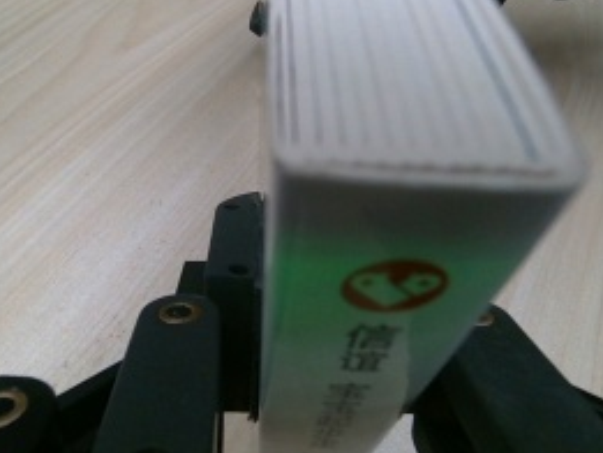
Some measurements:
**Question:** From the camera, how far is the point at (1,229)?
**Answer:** 6.8 inches

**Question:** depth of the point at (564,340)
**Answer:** 6.9 inches

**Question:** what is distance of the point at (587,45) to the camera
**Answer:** 11.1 inches

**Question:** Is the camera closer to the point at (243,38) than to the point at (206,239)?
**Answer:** no

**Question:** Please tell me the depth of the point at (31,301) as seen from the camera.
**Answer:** 6.2 inches

